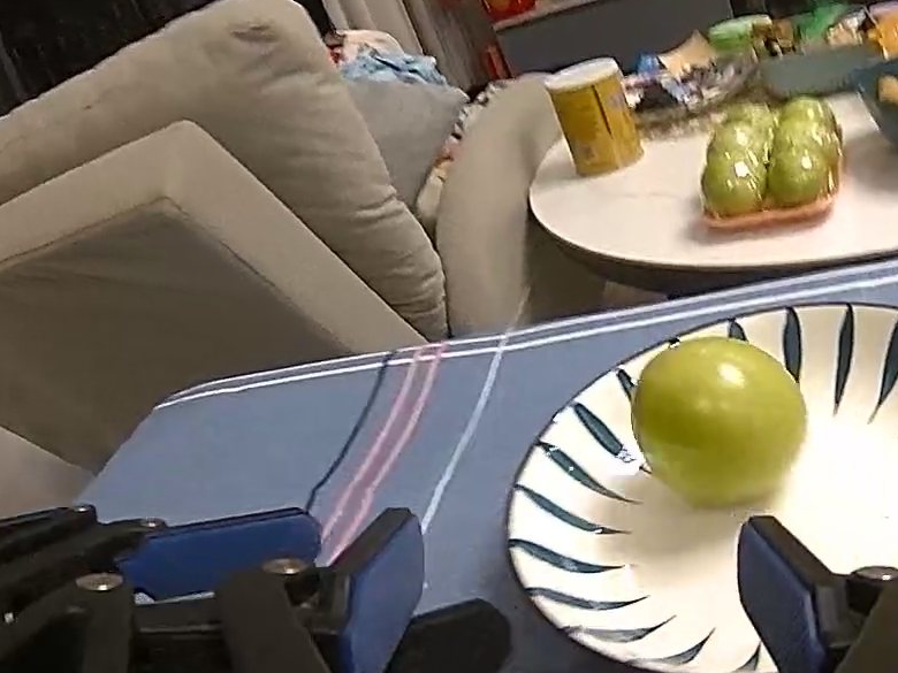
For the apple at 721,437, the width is 6.1 cm.
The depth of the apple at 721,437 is 27.7 cm.
